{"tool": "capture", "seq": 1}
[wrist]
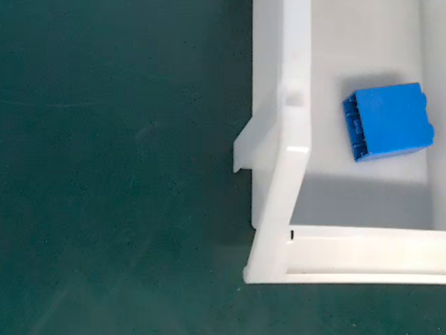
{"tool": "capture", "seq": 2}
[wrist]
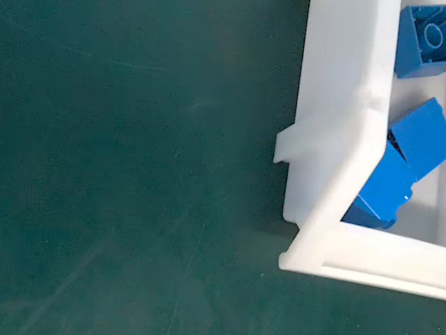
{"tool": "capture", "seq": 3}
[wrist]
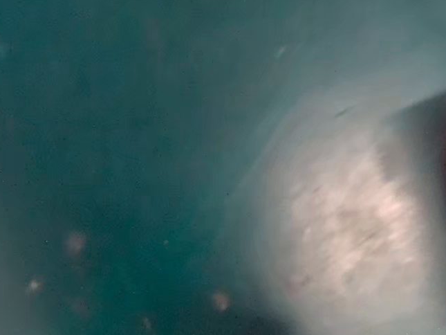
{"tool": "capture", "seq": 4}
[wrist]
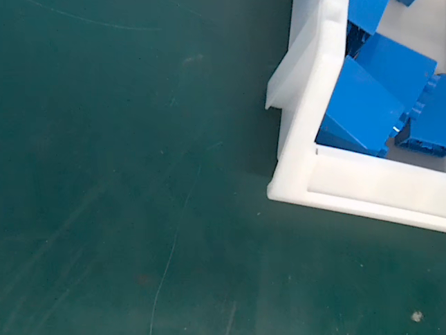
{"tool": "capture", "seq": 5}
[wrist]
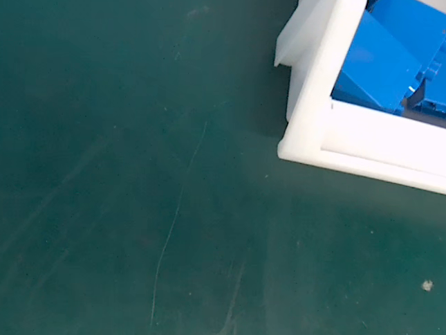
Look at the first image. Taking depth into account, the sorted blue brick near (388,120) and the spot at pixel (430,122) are 3 cm apart.
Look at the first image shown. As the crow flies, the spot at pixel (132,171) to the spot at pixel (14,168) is 5 cm.
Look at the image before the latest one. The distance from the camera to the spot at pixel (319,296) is 23 cm.
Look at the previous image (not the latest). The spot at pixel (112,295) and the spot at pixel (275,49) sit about 14 cm from each other.
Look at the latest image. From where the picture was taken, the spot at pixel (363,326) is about 22 cm away.
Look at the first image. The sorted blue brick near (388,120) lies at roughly 23 cm from the camera.
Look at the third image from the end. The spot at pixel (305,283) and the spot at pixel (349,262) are 1 cm apart.
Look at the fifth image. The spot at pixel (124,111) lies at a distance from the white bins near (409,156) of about 13 cm.
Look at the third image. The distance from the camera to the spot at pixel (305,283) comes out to 10 cm.
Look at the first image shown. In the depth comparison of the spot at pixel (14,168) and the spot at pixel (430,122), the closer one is the spot at pixel (14,168).
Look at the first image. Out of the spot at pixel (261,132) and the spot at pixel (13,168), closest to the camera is the spot at pixel (261,132).
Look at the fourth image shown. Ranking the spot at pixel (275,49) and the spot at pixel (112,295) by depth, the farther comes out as the spot at pixel (275,49).
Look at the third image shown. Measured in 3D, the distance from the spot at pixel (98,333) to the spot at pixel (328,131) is 6 cm.
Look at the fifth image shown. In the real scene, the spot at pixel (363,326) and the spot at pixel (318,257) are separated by 4 cm, point to point.
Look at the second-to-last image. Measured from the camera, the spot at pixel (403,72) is 23 cm away.
